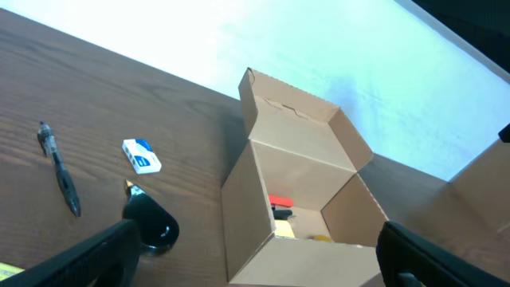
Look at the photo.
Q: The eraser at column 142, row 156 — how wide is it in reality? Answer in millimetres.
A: 32 mm
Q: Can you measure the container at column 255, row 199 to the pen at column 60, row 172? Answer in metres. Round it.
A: 0.21 m
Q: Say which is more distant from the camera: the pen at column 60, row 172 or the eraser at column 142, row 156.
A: the eraser
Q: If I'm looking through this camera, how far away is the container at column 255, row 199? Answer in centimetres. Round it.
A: 27 cm
